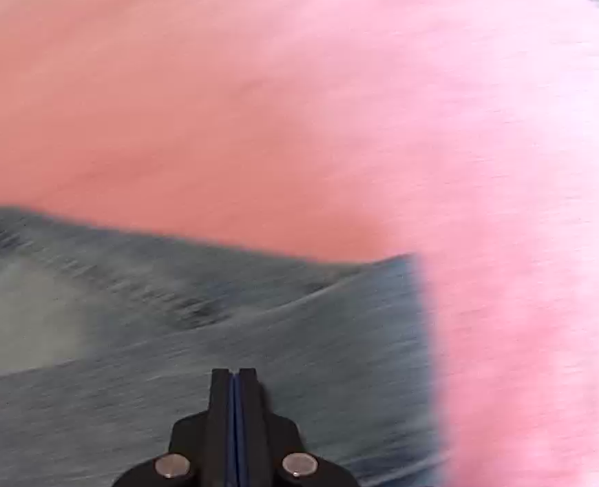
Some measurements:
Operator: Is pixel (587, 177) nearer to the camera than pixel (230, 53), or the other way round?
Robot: Pixel (587, 177)
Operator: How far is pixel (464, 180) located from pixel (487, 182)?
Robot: 0.4 inches
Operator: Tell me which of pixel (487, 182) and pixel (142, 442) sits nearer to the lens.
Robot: Pixel (142, 442)
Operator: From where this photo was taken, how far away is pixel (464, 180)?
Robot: 6.7 inches
